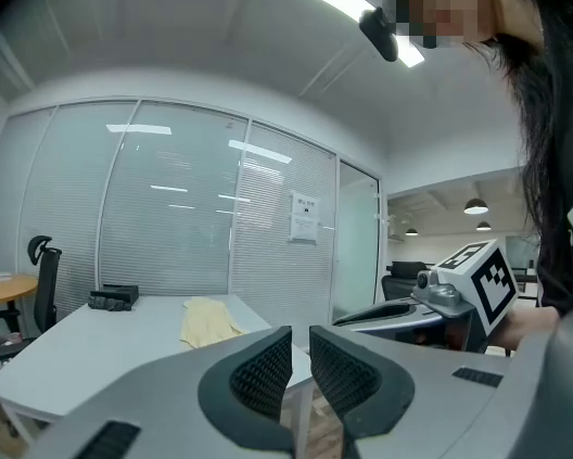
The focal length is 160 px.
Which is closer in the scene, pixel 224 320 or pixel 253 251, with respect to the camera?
pixel 224 320

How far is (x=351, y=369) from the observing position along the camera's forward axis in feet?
0.204

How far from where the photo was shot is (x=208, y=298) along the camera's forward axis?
38.72 inches

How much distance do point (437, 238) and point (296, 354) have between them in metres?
4.327

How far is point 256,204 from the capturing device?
1424 millimetres

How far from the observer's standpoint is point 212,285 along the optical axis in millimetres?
1189

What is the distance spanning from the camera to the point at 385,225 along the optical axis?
2.206 meters

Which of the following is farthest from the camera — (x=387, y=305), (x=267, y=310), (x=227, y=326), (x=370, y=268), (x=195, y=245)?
(x=370, y=268)

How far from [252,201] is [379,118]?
2.891m

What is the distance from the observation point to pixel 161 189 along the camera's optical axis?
42.99 inches

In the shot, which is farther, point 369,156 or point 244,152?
point 369,156

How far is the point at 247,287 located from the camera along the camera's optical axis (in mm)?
1311

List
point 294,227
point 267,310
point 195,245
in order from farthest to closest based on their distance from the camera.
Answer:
point 294,227 → point 267,310 → point 195,245

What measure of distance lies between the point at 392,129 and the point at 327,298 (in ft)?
9.501

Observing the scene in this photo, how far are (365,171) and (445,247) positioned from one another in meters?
2.856

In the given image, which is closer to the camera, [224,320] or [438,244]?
[224,320]

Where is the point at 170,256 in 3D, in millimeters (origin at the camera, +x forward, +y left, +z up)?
(1083, 864, -184)

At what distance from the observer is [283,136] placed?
5.289ft

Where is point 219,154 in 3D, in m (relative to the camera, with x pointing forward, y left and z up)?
(1.318, 0.569, 0.646)

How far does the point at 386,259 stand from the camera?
7.000 ft

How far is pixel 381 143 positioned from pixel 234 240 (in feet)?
9.031

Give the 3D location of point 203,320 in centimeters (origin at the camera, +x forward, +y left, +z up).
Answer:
(66.3, 40.0, -42.1)

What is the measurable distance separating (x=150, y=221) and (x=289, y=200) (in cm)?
117.5
